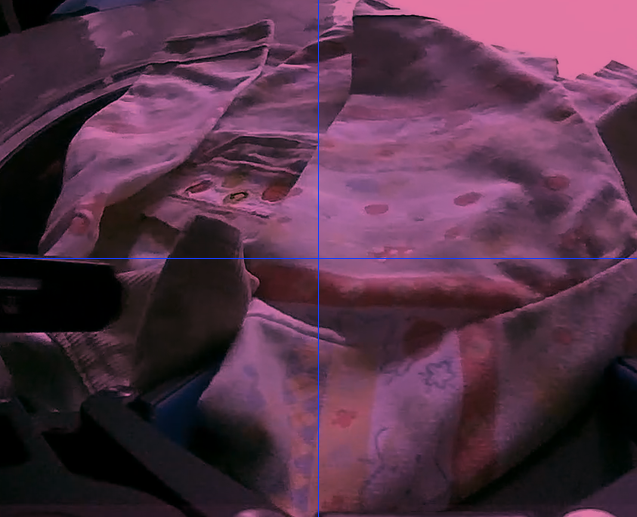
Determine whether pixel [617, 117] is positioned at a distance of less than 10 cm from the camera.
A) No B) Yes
A
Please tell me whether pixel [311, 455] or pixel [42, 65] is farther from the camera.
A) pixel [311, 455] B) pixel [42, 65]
B
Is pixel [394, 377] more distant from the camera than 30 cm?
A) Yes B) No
B
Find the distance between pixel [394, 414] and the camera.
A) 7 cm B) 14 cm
B
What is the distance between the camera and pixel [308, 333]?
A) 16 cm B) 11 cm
A
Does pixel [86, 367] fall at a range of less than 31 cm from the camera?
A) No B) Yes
B
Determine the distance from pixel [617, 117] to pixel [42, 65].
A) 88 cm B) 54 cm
B
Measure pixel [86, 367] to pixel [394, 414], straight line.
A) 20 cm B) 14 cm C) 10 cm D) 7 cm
C
